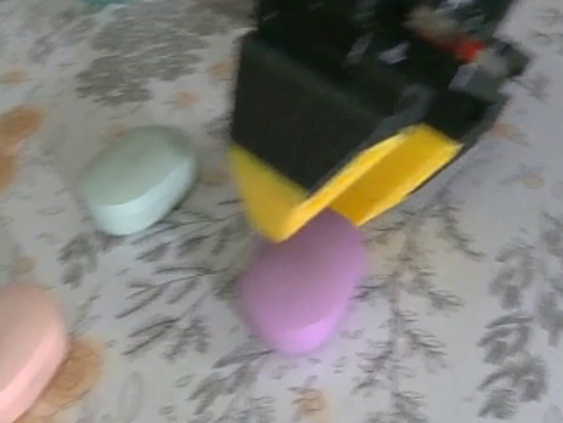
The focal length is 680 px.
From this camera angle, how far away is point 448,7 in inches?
7.96

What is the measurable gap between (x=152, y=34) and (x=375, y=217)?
0.212 m

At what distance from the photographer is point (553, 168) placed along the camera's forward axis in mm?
329

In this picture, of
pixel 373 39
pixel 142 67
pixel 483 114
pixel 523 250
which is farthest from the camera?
pixel 142 67

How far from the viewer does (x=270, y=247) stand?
27.9 cm

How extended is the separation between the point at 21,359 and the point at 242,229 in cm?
11.4

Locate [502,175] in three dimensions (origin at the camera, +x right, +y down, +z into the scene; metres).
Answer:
(0.103, -0.017, 0.327)

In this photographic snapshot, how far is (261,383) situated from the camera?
0.259 meters

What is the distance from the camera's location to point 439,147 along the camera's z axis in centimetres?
27.5

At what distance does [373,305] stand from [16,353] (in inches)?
5.53

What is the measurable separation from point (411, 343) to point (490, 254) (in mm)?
57

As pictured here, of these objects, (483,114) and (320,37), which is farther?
(483,114)

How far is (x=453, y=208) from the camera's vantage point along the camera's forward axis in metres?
0.315

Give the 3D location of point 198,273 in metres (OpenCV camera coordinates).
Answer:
(-0.037, 0.027, 0.297)

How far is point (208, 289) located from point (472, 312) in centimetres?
10.8

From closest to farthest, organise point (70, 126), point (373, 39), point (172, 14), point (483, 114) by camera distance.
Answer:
point (373, 39) < point (483, 114) < point (70, 126) < point (172, 14)

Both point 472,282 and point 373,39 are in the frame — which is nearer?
point 373,39

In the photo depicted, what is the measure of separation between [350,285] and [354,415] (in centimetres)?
4.8

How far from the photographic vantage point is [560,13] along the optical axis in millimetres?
420

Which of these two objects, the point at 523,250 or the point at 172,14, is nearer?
the point at 523,250

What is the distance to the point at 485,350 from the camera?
26.3 cm

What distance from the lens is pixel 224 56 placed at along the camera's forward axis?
1.352ft

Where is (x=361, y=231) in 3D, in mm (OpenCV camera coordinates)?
(32, 8, 283)
